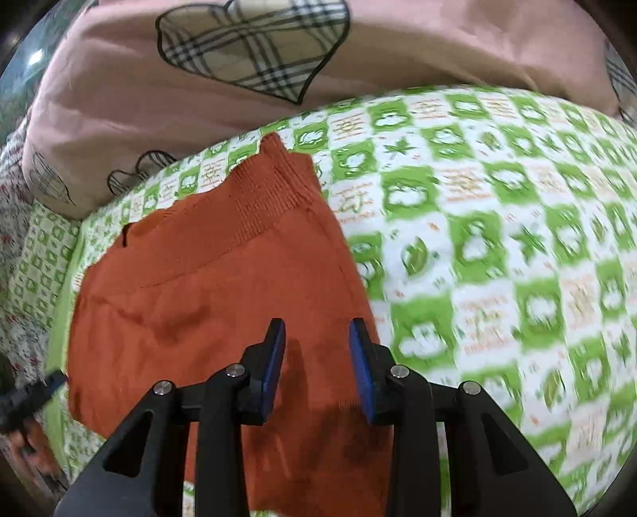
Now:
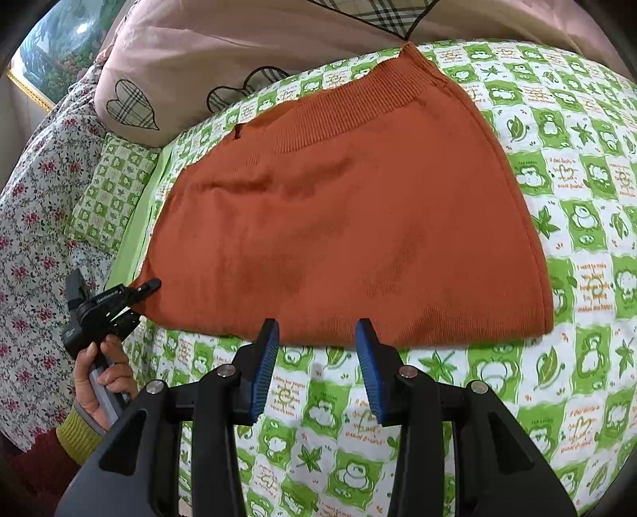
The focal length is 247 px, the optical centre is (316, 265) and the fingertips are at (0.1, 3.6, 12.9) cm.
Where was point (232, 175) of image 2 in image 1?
[116, 299]
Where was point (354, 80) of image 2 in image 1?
[219, 185]
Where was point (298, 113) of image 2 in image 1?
[165, 229]
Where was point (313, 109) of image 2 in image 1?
[177, 229]
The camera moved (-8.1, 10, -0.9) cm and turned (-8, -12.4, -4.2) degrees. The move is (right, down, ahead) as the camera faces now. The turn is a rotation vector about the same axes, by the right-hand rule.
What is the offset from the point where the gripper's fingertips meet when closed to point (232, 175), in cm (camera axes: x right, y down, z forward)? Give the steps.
In image 1: (116, 299)
Lens distortion: too large to triangulate
Depth by eye: about 28.1 cm
Right of the camera: about -10.5 cm
Down from the camera: about -11.2 cm
From the fingertips = (right, down, depth) - fingertips = (-10.5, -11.2, 28.1) - (0.1, 3.6, 12.9) = (-10.6, -14.8, 15.2) cm
Would the fingertips close on that exact spot? no
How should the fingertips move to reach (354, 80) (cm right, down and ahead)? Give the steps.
In image 1: (219, 185)
Lens distortion: too large to triangulate
Depth by eye: about 21.0 cm
Right of the camera: about 4.2 cm
Down from the camera: about -20.0 cm
From the fingertips = (right, down, depth) - fingertips = (4.2, -20.0, 21.0) - (0.1, 3.6, 12.9) = (4.1, -23.6, 8.1) cm
Would the fingertips close on that exact spot? no
